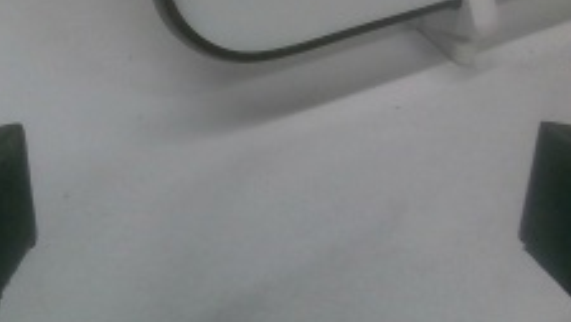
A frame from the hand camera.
Q: Estimate the camera's range to the spot at (97,267).
A) 9 inches B) 14 inches C) 6 inches D) 4 inches
A: C
Q: Checking: how far is the spot at (128,201) from my camera right now?
A) 7 inches B) 12 inches
A: A
Q: How far away does the spot at (381,54) sit from the point where this was shot?
A) 9 inches B) 14 inches
A: A
Q: From this vantage point, how far off is the spot at (229,143)?
A) 4 inches B) 8 inches
A: B
Q: Depth estimate for the spot at (567,199), please.
A) 2 inches B) 5 inches C) 4 inches D) 8 inches
A: C
Q: please estimate depth for the spot at (488,105)
A) 16 inches B) 9 inches C) 5 inches D) 2 inches
A: B
